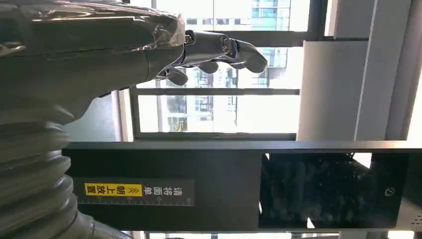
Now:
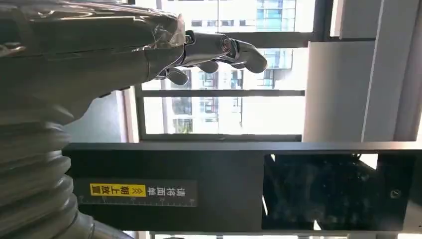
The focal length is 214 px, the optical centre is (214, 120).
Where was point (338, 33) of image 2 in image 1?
[332, 32]
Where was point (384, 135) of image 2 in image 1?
[376, 134]
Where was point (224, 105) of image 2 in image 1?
[219, 103]
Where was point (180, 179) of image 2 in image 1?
[177, 178]
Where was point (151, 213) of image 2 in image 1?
[147, 213]
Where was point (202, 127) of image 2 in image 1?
[197, 126]
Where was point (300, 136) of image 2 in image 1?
[294, 134]
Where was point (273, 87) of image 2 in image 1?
[267, 86]
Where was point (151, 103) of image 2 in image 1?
[146, 102]
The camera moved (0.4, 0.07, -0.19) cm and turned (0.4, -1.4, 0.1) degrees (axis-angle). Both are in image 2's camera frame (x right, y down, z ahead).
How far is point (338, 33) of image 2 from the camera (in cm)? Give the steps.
Match in image 1: (332, 32)
Lens distortion: small
Corrected for the turn = (332, 32) rotated by (-0.4, 1.4, -0.1) degrees = (338, 32)
Disparity in y = 32 - 33 = -1 px, too small to triangulate
Depth ≈ 209.8 cm
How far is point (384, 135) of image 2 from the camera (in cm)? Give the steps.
Match in image 1: (376, 134)
Lens distortion: small
Corrected for the turn = (376, 134) rotated by (-0.4, 1.4, -0.1) degrees = (384, 135)
Disparity in x = 384 - 384 = 0 px, too small to triangulate
Depth ≈ 212.2 cm
